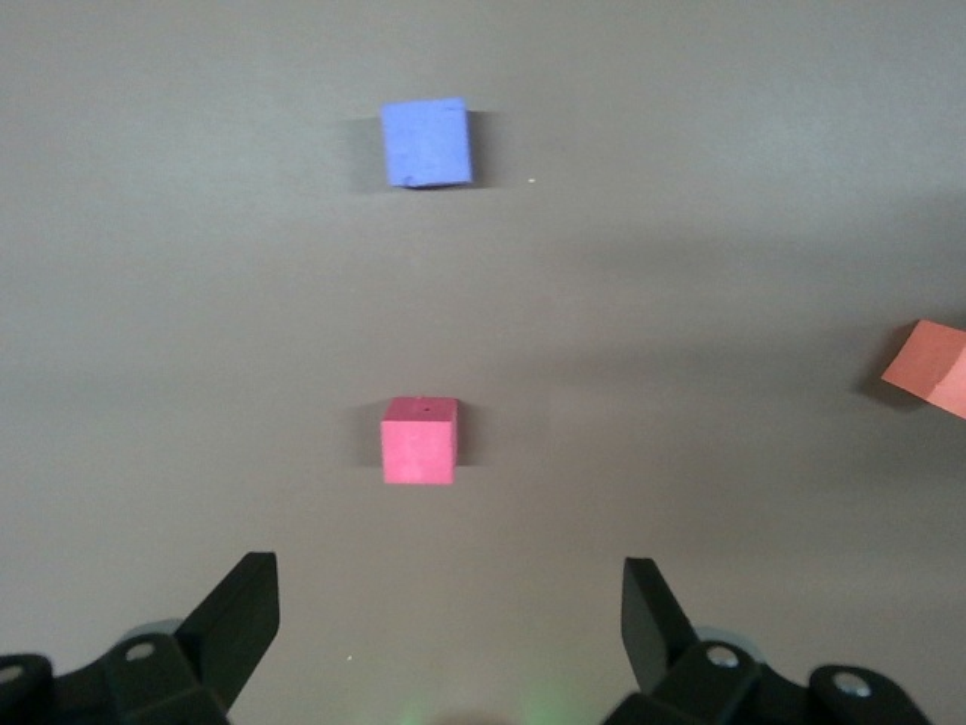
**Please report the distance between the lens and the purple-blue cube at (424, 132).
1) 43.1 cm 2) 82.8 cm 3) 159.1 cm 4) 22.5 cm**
1

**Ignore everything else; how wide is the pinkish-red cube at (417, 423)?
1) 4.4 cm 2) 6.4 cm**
2

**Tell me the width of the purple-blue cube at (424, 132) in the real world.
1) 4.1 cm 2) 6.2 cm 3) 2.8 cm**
2

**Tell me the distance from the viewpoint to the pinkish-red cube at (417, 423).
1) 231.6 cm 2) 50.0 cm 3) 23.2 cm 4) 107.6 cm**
2

